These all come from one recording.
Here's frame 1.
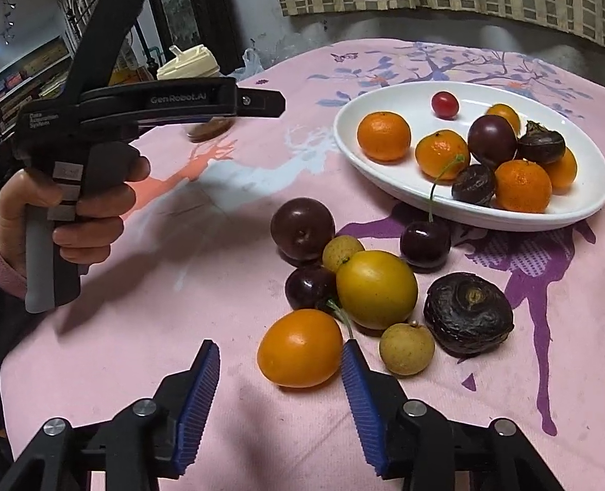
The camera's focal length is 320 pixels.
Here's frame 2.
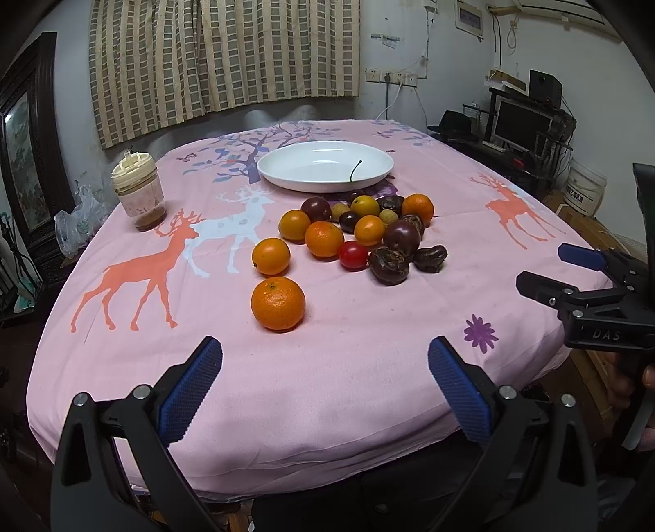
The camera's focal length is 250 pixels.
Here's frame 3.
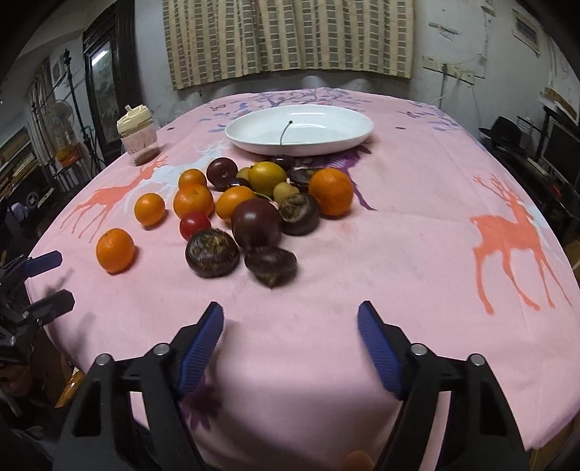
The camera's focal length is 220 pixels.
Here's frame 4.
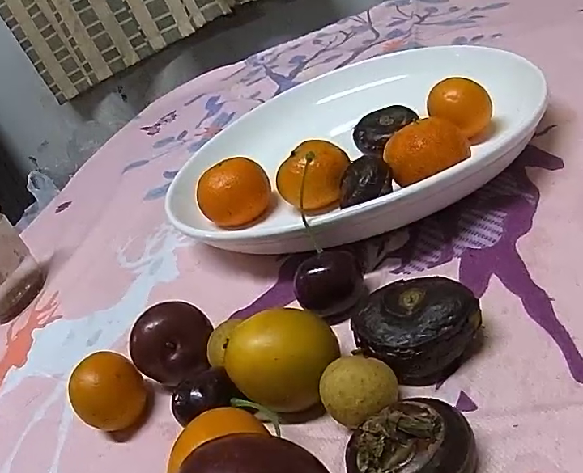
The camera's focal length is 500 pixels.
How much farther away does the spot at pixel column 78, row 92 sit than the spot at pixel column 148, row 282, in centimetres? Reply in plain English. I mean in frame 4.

The spot at pixel column 78, row 92 sits 105.8 cm further back.

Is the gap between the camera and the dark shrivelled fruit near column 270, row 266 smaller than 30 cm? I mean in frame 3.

yep

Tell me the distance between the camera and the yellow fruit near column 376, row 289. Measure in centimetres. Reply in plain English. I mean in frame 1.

13.7 cm or so.

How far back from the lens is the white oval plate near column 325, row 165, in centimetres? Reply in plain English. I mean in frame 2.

The white oval plate near column 325, row 165 sits about 48.7 cm away.

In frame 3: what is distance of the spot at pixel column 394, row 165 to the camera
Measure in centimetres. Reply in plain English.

Maybe 27.4 cm.

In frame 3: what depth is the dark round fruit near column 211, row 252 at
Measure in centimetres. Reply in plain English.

I'd say 15.9 cm.

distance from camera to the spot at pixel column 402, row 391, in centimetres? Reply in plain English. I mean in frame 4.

The camera is 16.4 cm from the spot at pixel column 402, row 391.

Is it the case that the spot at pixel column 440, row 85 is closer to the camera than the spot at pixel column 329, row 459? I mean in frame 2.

nope

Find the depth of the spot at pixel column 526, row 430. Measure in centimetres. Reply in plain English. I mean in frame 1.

It's 9.7 cm away.

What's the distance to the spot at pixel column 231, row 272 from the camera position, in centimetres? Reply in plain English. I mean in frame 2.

Its depth is about 26.5 cm.

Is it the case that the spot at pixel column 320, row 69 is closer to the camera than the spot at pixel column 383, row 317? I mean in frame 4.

nope

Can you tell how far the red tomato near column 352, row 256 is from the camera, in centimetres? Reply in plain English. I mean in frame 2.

Maybe 25.1 cm.

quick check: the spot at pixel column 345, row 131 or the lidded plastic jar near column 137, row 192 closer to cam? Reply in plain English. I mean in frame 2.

Looks like the lidded plastic jar near column 137, row 192.

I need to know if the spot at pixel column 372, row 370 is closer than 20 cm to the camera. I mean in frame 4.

yep

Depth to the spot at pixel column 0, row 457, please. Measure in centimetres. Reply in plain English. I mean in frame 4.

Roughly 23.5 cm from the viewpoint.

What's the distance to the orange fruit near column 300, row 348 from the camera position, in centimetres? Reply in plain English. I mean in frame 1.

Its depth is about 12.3 cm.

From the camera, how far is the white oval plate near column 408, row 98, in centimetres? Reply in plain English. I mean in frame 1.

It's roughly 32.3 cm from the lens.

